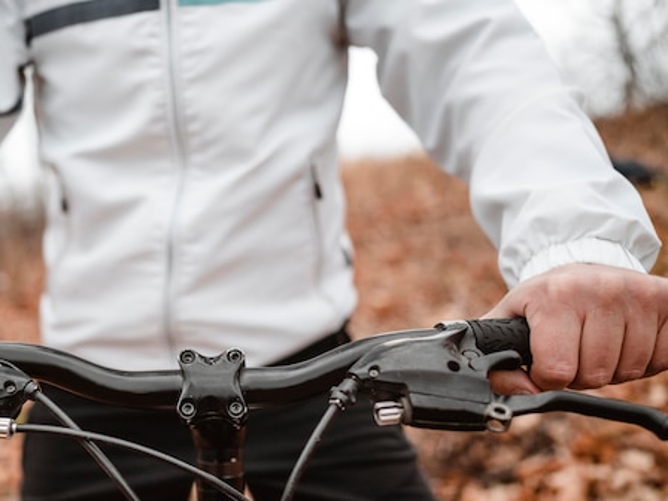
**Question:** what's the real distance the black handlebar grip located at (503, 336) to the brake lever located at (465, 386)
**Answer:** 2 inches

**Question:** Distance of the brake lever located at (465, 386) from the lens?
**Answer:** 26 inches

